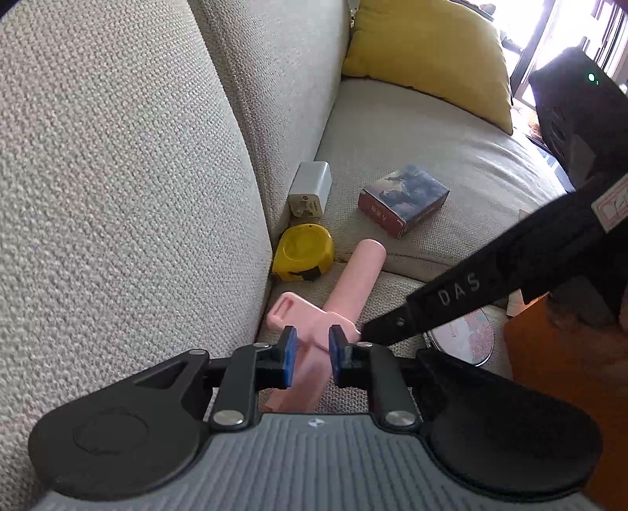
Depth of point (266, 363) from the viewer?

101 mm

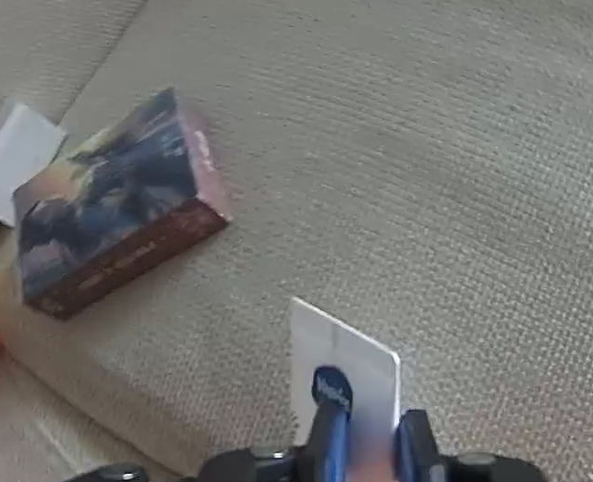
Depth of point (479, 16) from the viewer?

247 mm

